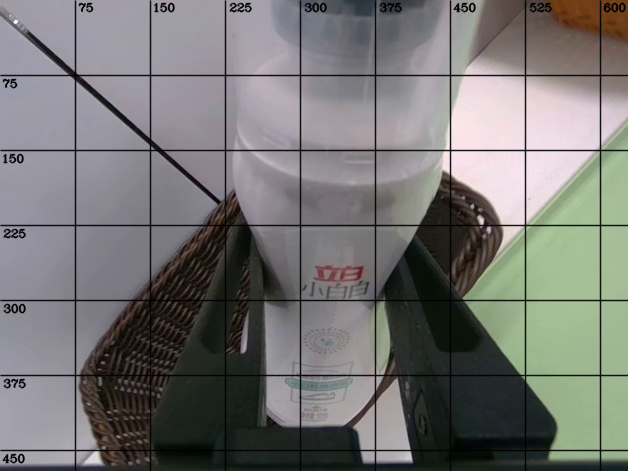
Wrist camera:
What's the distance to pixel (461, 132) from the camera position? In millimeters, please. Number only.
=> 423
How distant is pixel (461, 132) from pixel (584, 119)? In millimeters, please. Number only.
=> 101
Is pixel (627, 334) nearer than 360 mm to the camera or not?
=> yes
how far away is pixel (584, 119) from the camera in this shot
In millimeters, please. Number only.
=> 369
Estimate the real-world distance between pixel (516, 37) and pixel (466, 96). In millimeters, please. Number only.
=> 81
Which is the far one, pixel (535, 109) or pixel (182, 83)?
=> pixel (535, 109)
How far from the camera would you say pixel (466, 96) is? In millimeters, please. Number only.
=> 442
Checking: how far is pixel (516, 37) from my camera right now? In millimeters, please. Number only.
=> 447
